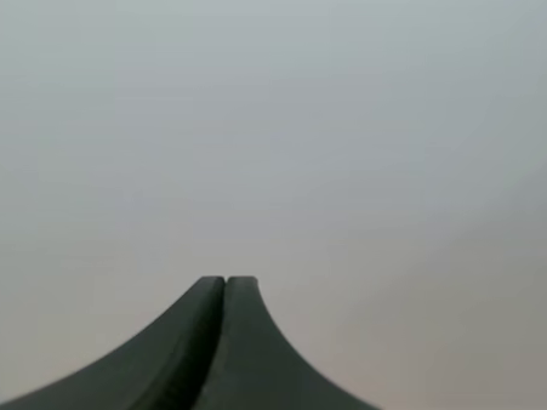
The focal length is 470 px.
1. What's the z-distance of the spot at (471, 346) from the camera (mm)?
442 millimetres.
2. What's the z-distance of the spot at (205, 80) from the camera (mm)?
395 millimetres.
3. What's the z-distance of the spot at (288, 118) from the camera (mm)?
400 millimetres.
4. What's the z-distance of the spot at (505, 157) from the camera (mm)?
398 millimetres.
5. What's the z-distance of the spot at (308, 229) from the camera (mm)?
424 millimetres.
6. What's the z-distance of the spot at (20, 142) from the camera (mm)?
417 millimetres.
